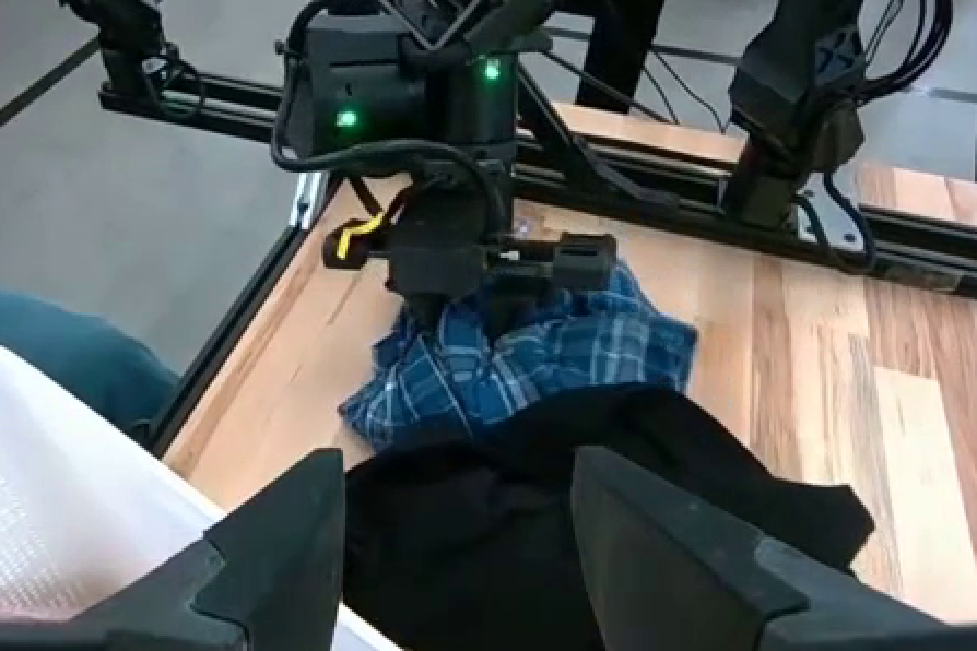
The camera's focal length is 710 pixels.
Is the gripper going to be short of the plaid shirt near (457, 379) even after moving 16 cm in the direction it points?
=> yes
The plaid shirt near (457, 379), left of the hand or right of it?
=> Right, that's it.
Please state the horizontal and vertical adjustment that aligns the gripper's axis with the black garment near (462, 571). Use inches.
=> Shift 1.1 in to the right and 7.1 in down.
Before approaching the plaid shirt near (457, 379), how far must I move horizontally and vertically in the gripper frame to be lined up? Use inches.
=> To center the plaid shirt near (457, 379) on the tool axis, the gripper moves 1.2 in to the right and 4.1 in down.
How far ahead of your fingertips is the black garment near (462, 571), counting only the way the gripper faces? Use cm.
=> 21.7 cm from the fingertips.
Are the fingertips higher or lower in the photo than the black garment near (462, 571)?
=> In the photo, the fingertips appear higher than the black garment near (462, 571).
